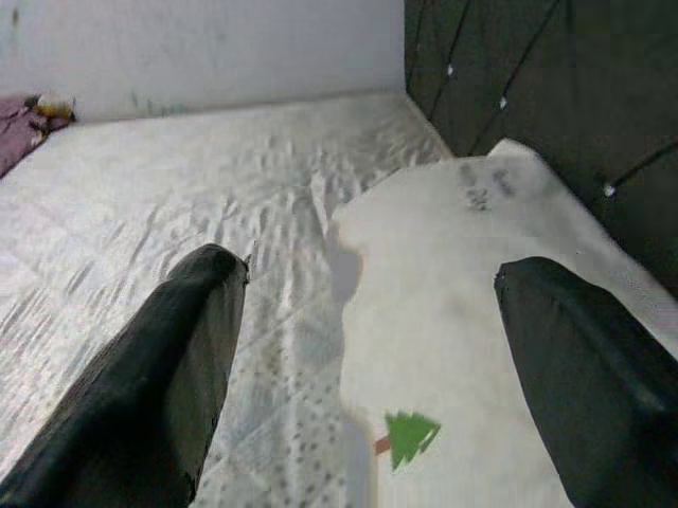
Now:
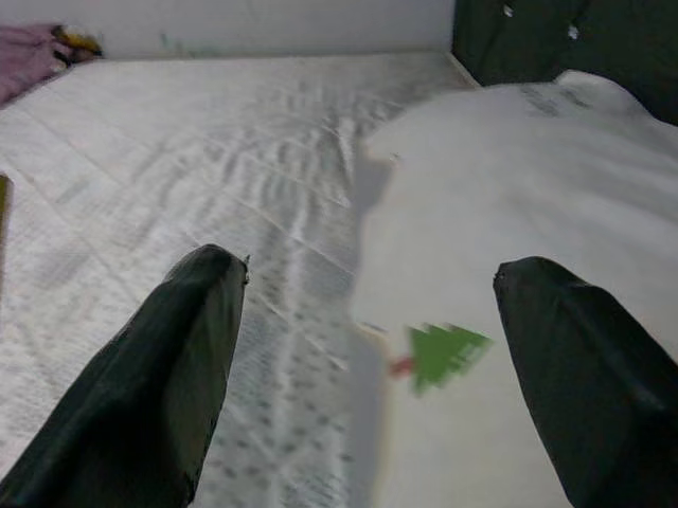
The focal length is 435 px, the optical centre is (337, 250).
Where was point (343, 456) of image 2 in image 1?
[347, 507]
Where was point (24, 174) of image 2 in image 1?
[28, 263]
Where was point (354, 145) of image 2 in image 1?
[326, 206]
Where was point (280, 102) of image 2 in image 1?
[253, 161]
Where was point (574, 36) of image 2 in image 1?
[503, 108]
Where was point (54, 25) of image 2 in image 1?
[27, 97]
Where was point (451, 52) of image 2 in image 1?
[406, 90]
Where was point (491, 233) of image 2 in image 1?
[439, 334]
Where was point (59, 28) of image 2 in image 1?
[33, 99]
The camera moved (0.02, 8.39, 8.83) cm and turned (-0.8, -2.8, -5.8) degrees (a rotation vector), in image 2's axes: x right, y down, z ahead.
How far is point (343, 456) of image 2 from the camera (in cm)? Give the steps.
Same point in image 1: (347, 507)
Lens distortion: small
With the camera's turn undone = (347, 507) rotated by (0.8, 2.8, 5.8) degrees = (343, 500)
Shift in y = 500 - 456 = 44 px
Pixels from centre = 500 - 250 = 250 px
Depth = (focal length * move down - pixels from centre * move ahead) / shift = (435 * 8.39 - 250 * 8.83) / 44 = (3649.65 - 2207.5) / 44 = 1442.15 / 44 = 32.8 cm
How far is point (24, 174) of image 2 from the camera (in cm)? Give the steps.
Same point in image 1: (28, 263)
Lens distortion: small
With the camera's turn undone = (28, 263) rotated by (0.8, 2.8, 5.8) degrees = (59, 227)
Shift in y = 227 - 174 = 53 px
Pixels from centre = 227 - 250 = -23 px
Depth = (focal length * move down - pixels from centre * move ahead) / shift = (435 * 8.39 - (-23) * 8.83) / 53 = (3649.65 - (-203.09)) / 53 = 3852.74 / 53 = 72.7 cm
